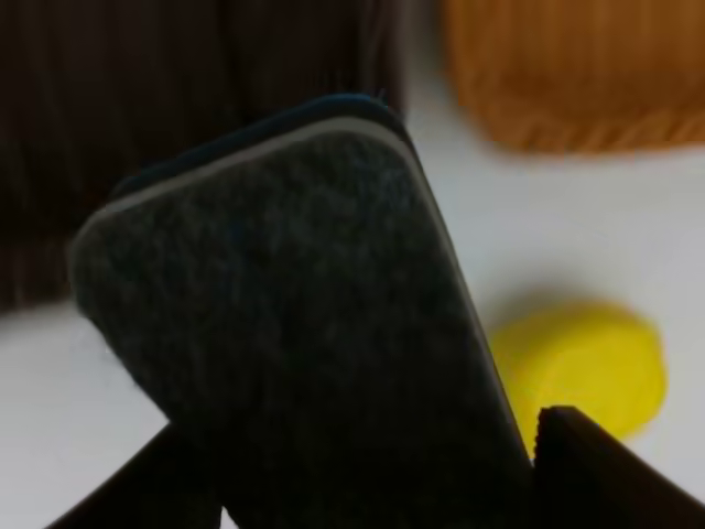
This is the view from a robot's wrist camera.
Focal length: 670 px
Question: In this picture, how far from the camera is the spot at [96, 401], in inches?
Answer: 10.4 in.

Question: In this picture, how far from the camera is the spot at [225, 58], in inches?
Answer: 10.2 in.

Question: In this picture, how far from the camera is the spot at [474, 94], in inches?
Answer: 10.7 in.

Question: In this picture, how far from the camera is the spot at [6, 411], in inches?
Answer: 10.1 in.

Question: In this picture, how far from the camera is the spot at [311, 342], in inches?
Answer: 4.0 in.

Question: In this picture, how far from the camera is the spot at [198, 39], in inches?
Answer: 10.0 in.

